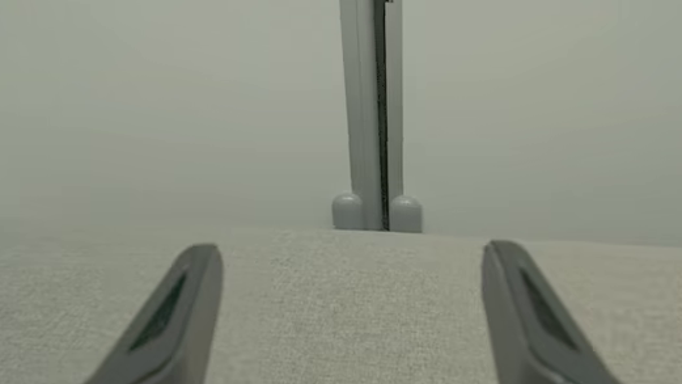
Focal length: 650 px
deeper of point [29, 250] and point [322, 130]:
Point [322, 130]
spatial distance point [556, 131] to point [322, 130]:
10.4 in
point [178, 190] depth estimate:
32.9 in
range point [519, 55] to point [405, 88]:
5.0 in
point [519, 55] depth value:
26.7 in
camera range to point [574, 203]:
29.0 in
point [556, 131] depth from viewpoint:
27.7 in
depth at point [405, 88]:
28.4 in
